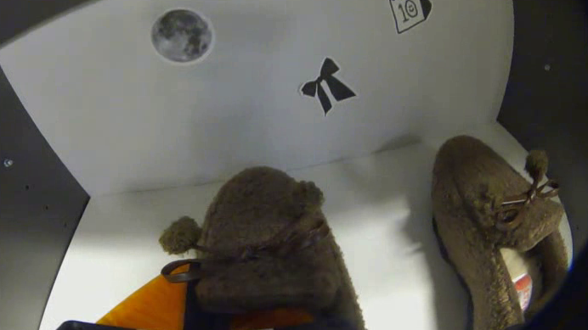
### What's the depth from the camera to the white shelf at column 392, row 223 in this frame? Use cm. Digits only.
20.9

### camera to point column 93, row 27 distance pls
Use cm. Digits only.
11.7

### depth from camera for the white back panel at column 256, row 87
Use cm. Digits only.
18.6

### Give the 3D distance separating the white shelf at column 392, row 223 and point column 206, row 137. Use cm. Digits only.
17.2

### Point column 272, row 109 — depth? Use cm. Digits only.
20.3

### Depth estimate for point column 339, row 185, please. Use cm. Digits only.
24.6

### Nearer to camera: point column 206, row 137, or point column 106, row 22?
point column 106, row 22

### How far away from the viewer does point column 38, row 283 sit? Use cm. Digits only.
12.8

